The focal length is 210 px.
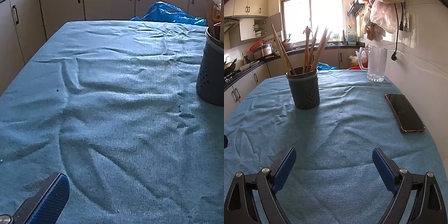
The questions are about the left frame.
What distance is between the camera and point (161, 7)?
0.86 metres

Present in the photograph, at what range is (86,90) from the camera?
1.096ft

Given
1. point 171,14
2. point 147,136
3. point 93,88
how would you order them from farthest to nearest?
1. point 171,14
2. point 93,88
3. point 147,136

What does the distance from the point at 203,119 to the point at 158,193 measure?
0.413 feet

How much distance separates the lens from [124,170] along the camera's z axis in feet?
0.74

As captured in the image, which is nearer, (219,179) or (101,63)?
(219,179)

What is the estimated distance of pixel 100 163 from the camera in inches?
9.23

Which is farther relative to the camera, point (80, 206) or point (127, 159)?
point (127, 159)

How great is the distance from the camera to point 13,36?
46.16 inches

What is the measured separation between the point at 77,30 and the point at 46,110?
0.30 m

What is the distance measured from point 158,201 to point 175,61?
0.901 feet

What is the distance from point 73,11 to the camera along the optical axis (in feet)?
4.66

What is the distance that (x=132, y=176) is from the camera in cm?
22.0

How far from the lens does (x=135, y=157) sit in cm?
23.7

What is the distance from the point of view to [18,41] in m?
1.24

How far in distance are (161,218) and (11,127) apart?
234mm

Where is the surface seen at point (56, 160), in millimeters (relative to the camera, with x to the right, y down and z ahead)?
(-68, 57, 242)

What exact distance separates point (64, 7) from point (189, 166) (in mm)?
1513

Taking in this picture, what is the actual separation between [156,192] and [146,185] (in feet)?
0.04

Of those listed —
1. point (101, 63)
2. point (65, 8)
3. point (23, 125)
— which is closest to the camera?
point (23, 125)

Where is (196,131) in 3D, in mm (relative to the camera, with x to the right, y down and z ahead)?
(108, 25, 256)

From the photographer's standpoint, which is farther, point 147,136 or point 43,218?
point 147,136

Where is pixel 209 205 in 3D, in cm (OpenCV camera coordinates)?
(9.4, 9.6, 18.3)
